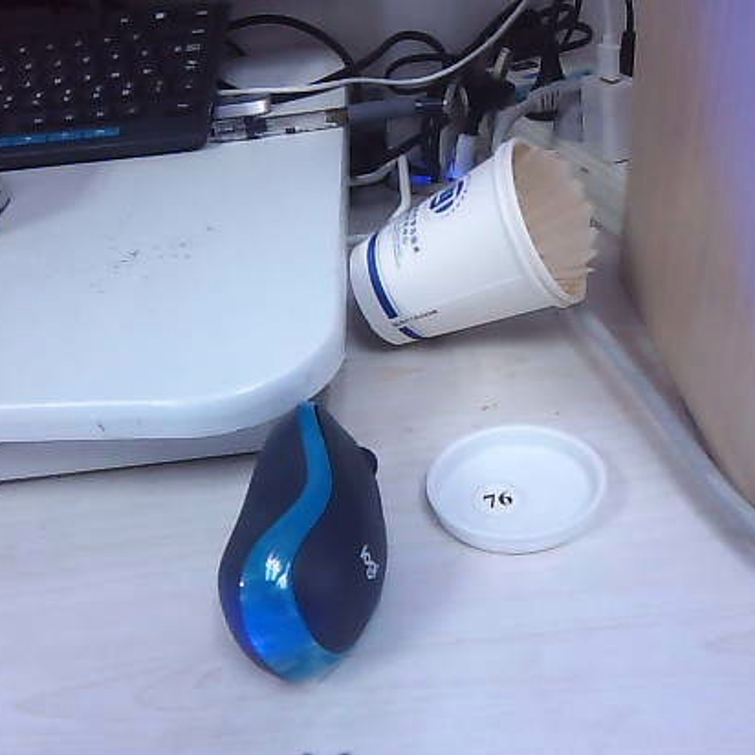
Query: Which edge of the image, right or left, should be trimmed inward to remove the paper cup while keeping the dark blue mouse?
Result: right
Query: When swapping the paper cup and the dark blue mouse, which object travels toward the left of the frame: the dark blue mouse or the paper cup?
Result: the paper cup
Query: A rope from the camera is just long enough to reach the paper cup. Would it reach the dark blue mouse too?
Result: yes
